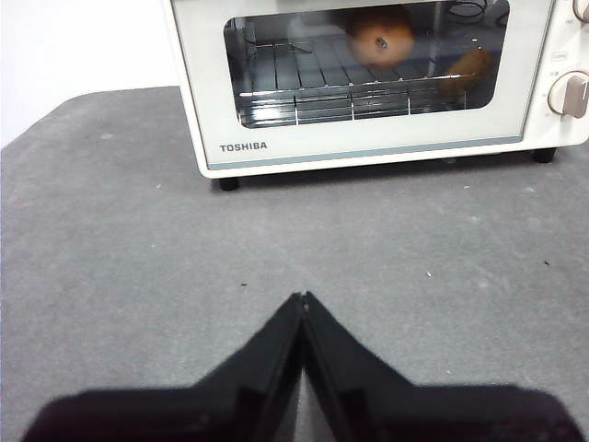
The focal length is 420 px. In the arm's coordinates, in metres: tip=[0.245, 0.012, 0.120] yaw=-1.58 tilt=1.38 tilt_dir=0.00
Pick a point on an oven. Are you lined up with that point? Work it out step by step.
Oven: pixel (369, 146)
Spot straight below the gripper: below the image
Gap right in the image ≈ 0.059 m
Gap up in the image ≈ 0.272 m
Image right, in the arm's axes = (cos(yaw), sin(yaw)) = (cos(-1.58), sin(-1.58)) = (-0.009, -1.000)
Image up, in the arm's axes = (-sin(yaw), cos(yaw)) = (1.000, -0.009)
Move = gap right * image right + gap up * image up = 0.059 * (-0.009, -1.000) + 0.272 * (1.000, -0.009) = (0.271, -0.061) m
Goal = tip + move = (0.245, 0.012) + (0.271, -0.061) = (0.516, -0.049) m
Length of the move = sqrt(0.271^2 + (-0.061)^2) = 0.278 m
Lined up (within 0.02 m)? 0.278 >= 0.02, so no
